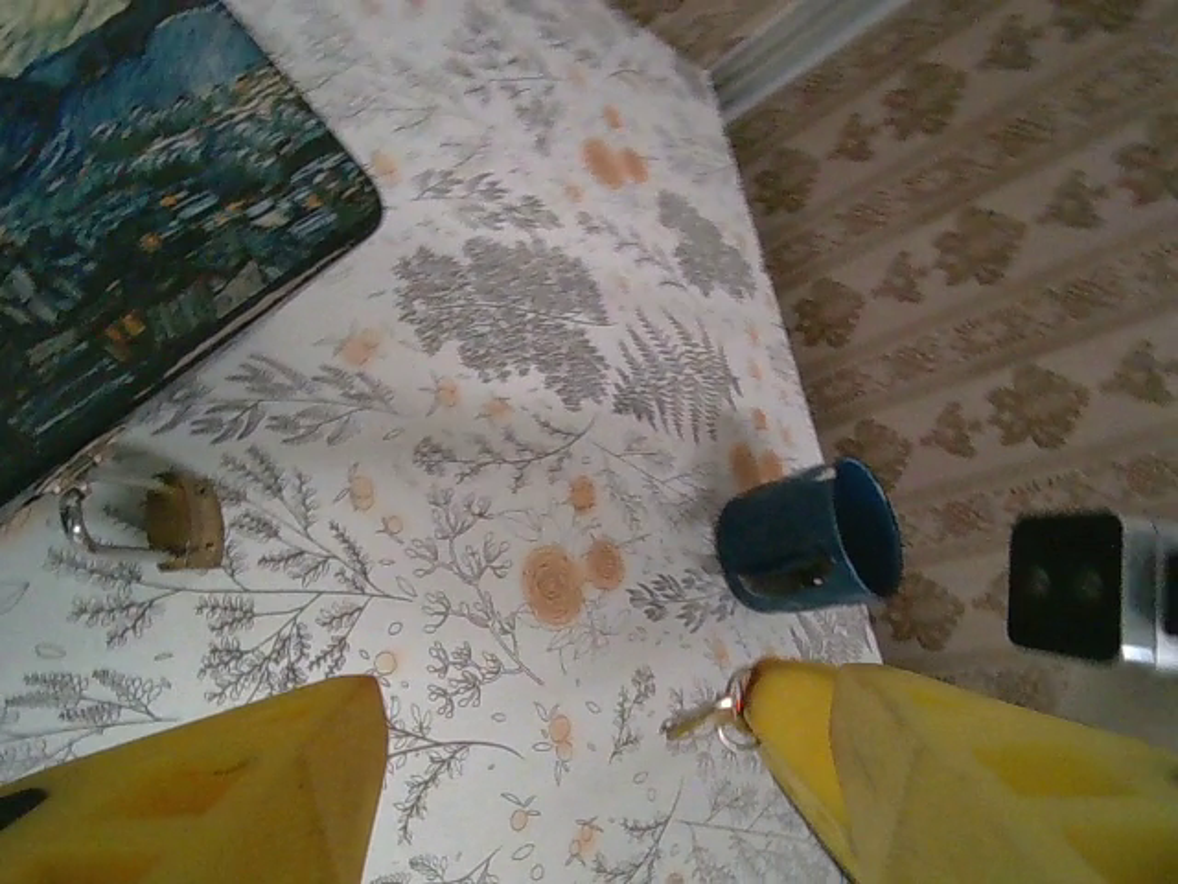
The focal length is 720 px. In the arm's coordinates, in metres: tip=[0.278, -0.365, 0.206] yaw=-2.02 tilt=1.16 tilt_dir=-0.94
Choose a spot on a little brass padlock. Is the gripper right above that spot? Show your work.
Little brass padlock: at (181, 507)
Where the gripper would land: (136, 771)
Offset right in the image: about -0.014 m, ignoring height (the point only appears right of the landing spot because of the viewpoint)
Offset up in the image: about 0.071 m
Image right, in the arm's axes = (cos(yaw), sin(yaw)) = (cos(-2.02), sin(-2.02)) = (-0.434, -0.901)
Image up, in the arm's axes = (-sin(yaw), cos(yaw)) = (0.901, -0.434)
Move = offset right * image right + offset up * image up = -0.014 * (-0.434, -0.901) + 0.071 * (0.901, -0.434) = (0.070, -0.018) m
Target = tip + move = (0.278, -0.365) + (0.070, -0.018) = (0.348, -0.383) m
Length of the move = sqrt(0.070^2 + (-0.018)^2) = 0.072 m
Lined up (within 0.02 m)? 0.072 >= 0.02, so no
